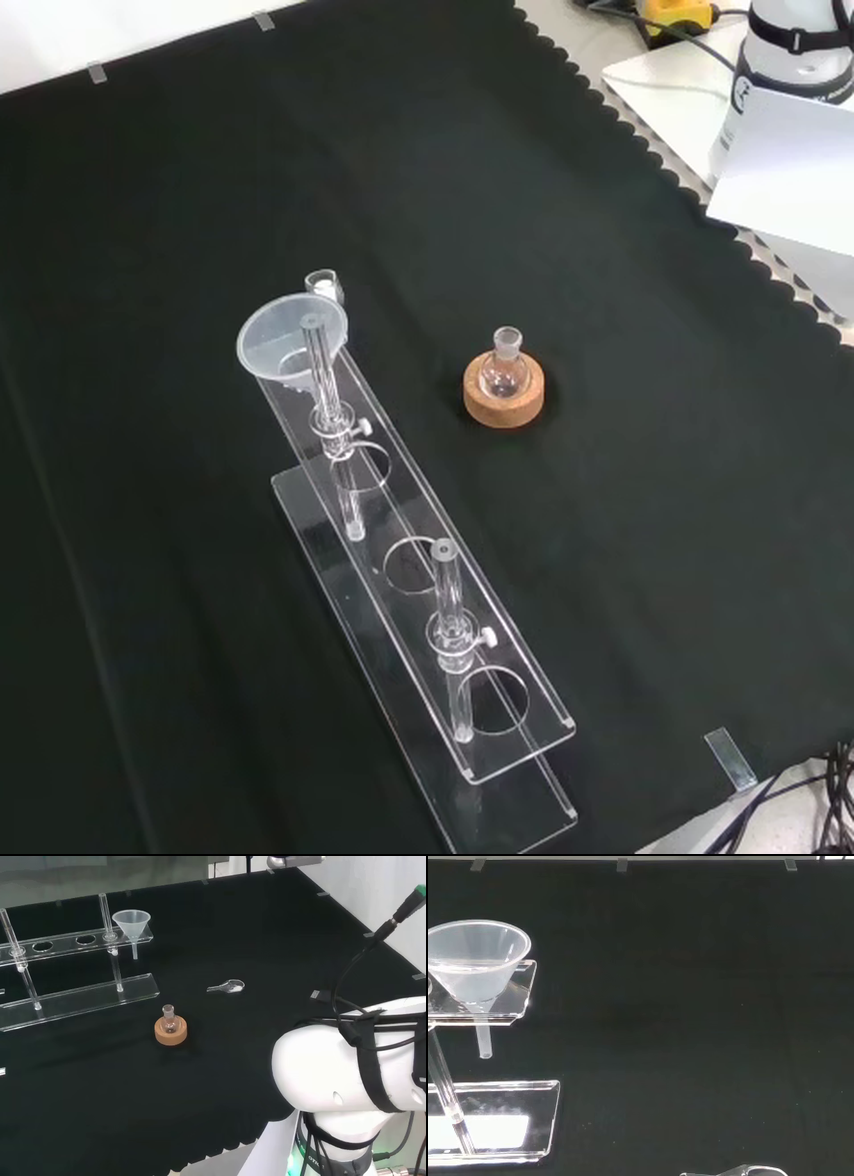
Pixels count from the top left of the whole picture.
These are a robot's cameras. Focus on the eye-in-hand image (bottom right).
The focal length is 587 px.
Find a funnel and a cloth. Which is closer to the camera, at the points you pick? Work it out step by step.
Funnel: at (472, 961), depth ≈ 49.1 cm
Cloth: at (784, 1035), depth ≈ 71.3 cm
Comparison: 49.1 < 71.3
Closer: funnel
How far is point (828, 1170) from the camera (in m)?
0.567
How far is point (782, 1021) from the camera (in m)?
0.733
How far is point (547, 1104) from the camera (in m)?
0.617
